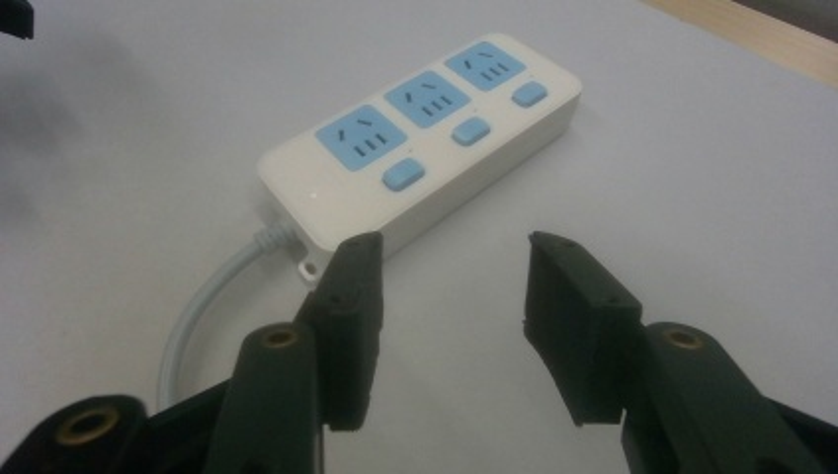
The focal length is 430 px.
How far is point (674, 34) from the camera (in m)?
0.299
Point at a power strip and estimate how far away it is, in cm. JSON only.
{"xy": [394, 162], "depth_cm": 20.0}
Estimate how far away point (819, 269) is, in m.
0.200
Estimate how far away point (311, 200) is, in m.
0.189
